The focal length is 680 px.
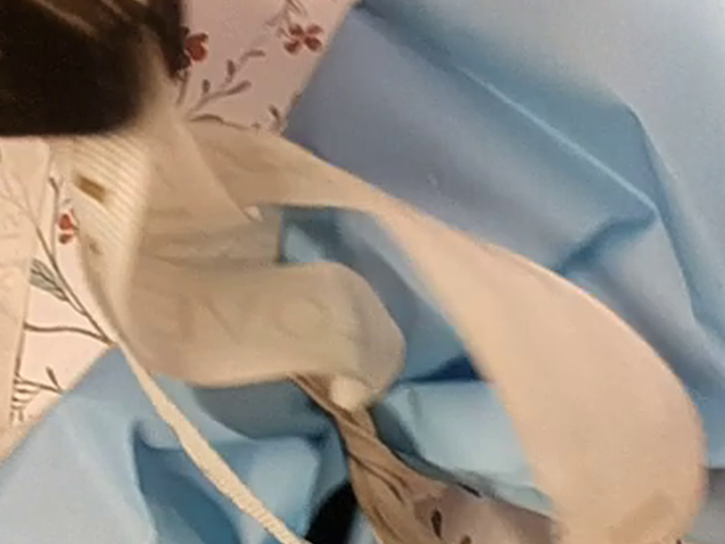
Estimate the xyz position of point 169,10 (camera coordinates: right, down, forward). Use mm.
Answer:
(-19, -26, 62)

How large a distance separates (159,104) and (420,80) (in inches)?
3.61

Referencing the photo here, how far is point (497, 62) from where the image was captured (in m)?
0.140

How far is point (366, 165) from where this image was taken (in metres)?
0.143

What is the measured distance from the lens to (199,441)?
0.120 metres

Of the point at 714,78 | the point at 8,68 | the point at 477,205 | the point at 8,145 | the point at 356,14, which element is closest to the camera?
the point at 8,68

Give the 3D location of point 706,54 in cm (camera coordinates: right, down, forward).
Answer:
(6.5, -4.2, 11.4)

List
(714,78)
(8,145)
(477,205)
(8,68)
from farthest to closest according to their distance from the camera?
1. (8,145)
2. (477,205)
3. (714,78)
4. (8,68)

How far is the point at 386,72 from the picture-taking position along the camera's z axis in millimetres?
148

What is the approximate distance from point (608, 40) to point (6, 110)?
107 mm

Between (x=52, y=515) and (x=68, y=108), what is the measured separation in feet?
0.286

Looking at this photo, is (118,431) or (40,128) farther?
(118,431)

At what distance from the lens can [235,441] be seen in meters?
0.125

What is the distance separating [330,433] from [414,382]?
19 millimetres

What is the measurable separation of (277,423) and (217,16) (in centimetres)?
17.8

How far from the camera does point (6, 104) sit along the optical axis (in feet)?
0.224

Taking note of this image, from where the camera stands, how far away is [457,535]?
168 millimetres

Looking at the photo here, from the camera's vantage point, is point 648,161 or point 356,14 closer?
point 648,161

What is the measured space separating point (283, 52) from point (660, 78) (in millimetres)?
149

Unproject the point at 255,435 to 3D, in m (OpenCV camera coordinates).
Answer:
(-0.021, 0.031, 0.126)

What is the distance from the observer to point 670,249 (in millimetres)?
129

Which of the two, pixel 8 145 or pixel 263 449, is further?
pixel 8 145

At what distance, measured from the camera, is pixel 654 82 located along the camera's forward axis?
4.65 inches
